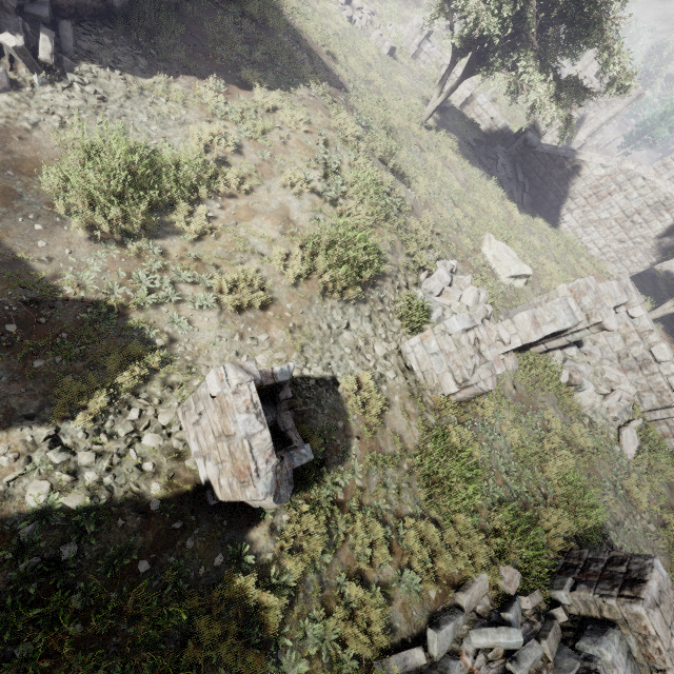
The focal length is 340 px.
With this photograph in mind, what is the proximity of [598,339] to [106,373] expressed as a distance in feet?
52.2

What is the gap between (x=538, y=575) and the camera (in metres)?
5.87

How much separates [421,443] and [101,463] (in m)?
4.80

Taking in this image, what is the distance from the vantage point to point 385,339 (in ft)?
23.9

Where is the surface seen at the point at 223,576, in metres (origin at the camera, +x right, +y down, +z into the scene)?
(-1.31, 2.78, 3.90)

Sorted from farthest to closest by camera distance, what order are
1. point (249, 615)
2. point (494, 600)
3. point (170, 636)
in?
point (494, 600) > point (249, 615) > point (170, 636)

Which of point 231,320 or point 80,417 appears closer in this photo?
point 80,417

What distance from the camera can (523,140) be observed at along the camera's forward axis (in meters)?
19.0

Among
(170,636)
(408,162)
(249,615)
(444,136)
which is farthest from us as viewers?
(444,136)

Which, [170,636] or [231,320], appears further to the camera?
[231,320]

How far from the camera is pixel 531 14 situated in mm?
12430

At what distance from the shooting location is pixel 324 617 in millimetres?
4164

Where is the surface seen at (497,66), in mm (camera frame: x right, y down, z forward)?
(6147, -10339, 12898)

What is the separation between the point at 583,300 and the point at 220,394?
32.9ft

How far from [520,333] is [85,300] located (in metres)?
9.44

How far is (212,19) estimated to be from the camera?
32.8ft

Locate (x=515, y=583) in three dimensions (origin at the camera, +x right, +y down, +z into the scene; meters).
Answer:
(2.85, 3.94, 5.37)

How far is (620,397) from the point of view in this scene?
10.8m

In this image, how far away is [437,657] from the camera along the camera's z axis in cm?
441

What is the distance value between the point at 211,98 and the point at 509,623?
11.8 meters

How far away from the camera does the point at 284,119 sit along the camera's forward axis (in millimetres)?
8672

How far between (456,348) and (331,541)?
3.96 meters

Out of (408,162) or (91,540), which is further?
(408,162)
